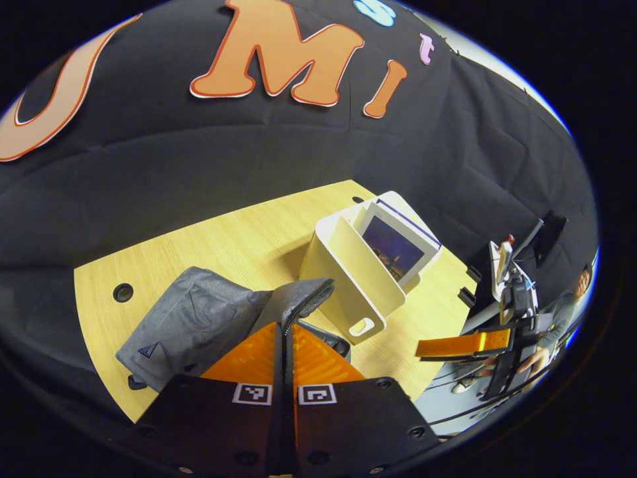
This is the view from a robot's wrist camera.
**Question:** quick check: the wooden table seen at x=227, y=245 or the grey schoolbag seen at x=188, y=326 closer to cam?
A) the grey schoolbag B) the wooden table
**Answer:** A

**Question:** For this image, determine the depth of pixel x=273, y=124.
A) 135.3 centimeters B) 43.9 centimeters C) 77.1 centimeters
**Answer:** B

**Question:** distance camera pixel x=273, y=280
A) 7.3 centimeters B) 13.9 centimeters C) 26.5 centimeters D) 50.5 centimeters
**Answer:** D

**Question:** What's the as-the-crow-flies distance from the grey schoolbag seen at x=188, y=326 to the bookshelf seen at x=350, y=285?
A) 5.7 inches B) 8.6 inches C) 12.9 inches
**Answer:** C

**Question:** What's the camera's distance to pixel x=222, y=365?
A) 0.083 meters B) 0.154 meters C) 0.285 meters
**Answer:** A

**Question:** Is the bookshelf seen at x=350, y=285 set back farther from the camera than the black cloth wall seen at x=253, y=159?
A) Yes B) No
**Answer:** B

